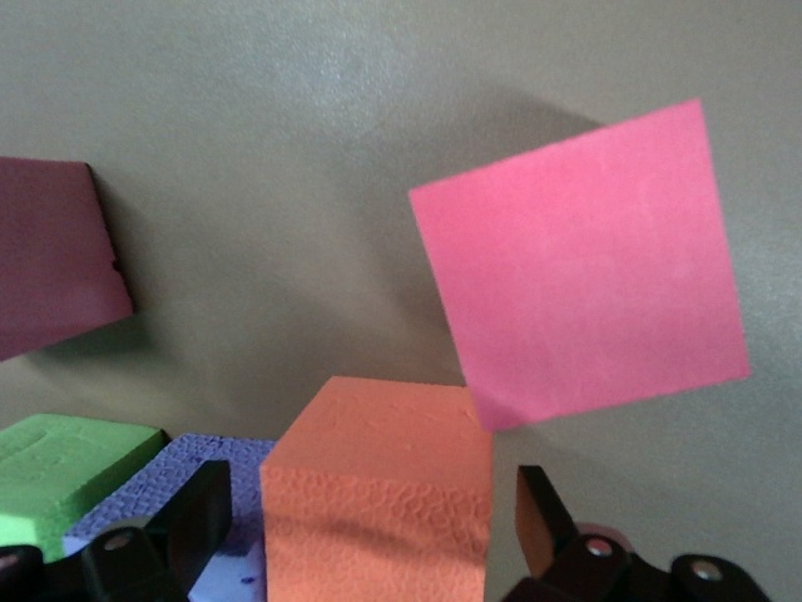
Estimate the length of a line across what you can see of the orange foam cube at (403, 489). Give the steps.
True size ≈ 5.8 cm
Endpoints: (262, 489), (491, 489)
Apparent size = 491 − 262 = 229 px
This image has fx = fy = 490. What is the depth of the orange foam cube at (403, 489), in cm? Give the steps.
Depth = focal length × true size / apparent size = 490 × 5.8 / 229 = 12.4 cm
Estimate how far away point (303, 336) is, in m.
0.18
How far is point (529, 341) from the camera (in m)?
0.11
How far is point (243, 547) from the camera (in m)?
0.14
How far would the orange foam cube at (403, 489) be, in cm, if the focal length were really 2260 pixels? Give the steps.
Depth = focal length × true size / apparent size = 2260 × 5.8 / 229 = 57.2 cm
